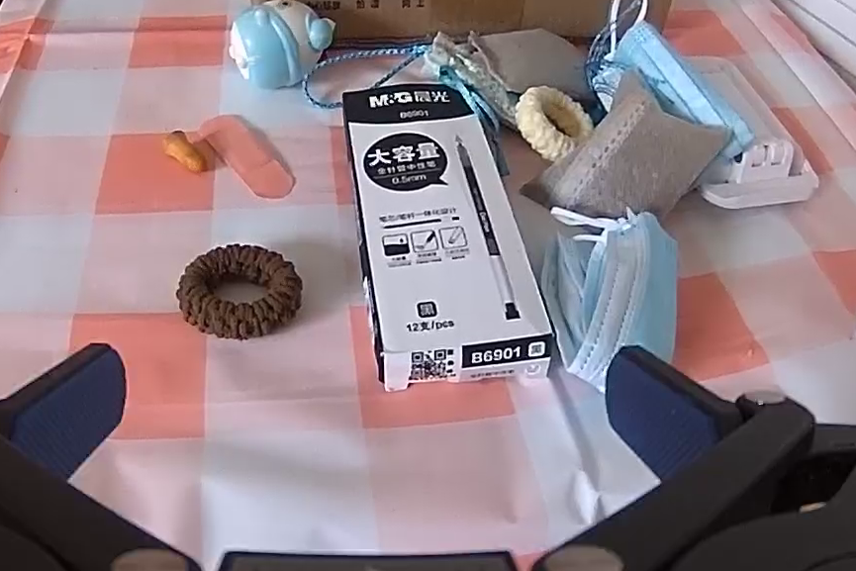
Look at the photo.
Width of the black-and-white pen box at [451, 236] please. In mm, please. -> 65 mm, roughly.
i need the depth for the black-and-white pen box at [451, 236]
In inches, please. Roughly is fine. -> Looks like 11 in.
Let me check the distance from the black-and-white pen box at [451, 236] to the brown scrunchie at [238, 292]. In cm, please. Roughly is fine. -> Roughly 9 cm in a straight line.
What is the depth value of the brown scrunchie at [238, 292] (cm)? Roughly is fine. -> It's 29 cm away.
